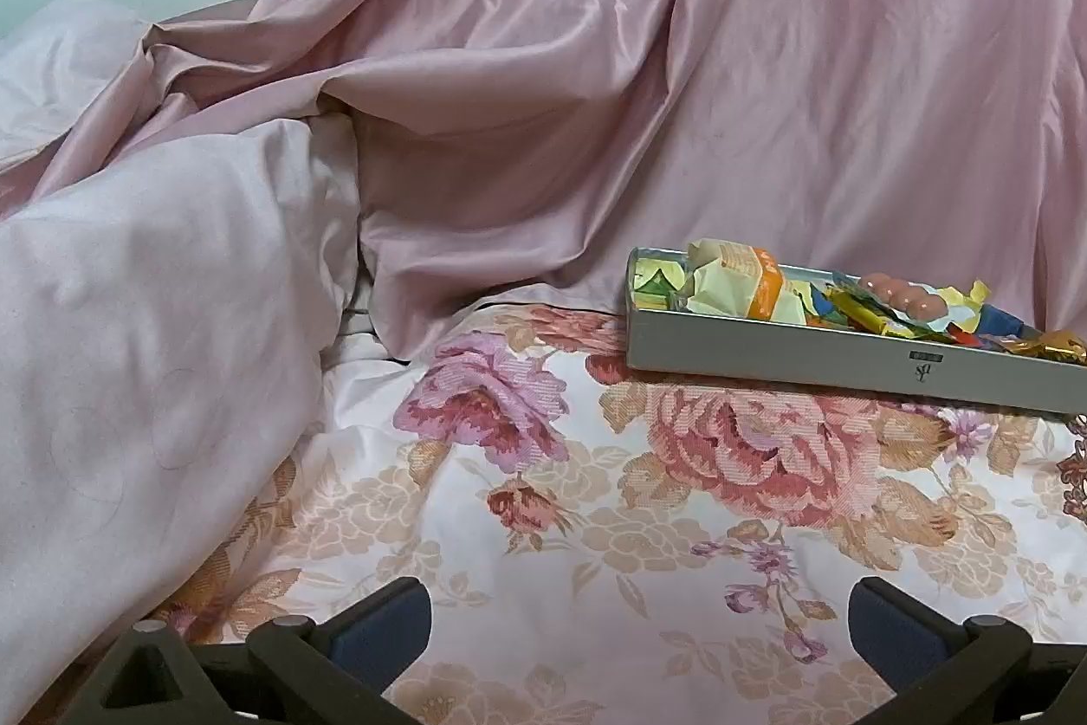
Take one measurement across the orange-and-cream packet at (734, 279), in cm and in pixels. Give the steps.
Actual size ≈ 6.1 cm
Opposite edges: (687, 274), (788, 286)
Size in the image = √((788 − 687)² + (286 − 274)²) = 102 px
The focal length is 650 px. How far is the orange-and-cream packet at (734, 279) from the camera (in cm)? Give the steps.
Distance from the camera = focal length × actual size ÷ size in the image = 650 × 6.1 ÷ 102 = 38.9 cm
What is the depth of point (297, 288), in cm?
29.9
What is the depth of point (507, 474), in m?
0.355
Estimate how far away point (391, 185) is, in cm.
43.5
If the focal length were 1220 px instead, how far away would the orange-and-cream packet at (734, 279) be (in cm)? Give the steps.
Distance from the camera = focal length × actual size ÷ size in the image = 1220 × 6.1 ÷ 102 = 73.0 cm
